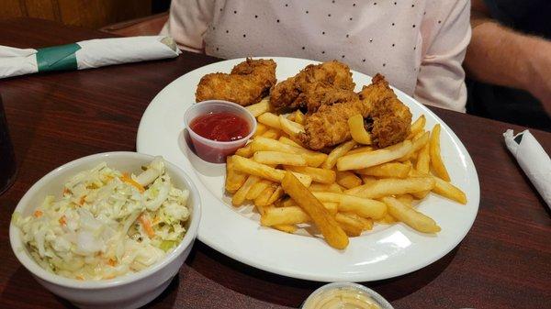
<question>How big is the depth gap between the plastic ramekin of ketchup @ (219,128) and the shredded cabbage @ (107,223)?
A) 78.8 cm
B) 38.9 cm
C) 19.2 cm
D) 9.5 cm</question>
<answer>C)</answer>
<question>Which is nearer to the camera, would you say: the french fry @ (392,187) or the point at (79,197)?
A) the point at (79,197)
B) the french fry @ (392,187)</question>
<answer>A)</answer>
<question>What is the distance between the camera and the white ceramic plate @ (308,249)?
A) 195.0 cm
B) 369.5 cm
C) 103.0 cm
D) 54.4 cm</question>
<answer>D)</answer>
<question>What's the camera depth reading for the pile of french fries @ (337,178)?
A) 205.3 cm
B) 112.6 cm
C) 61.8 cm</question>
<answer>C)</answer>
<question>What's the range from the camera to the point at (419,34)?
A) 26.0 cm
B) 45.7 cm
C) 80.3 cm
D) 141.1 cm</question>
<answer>C)</answer>
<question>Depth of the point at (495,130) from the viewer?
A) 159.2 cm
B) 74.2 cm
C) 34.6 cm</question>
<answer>B)</answer>
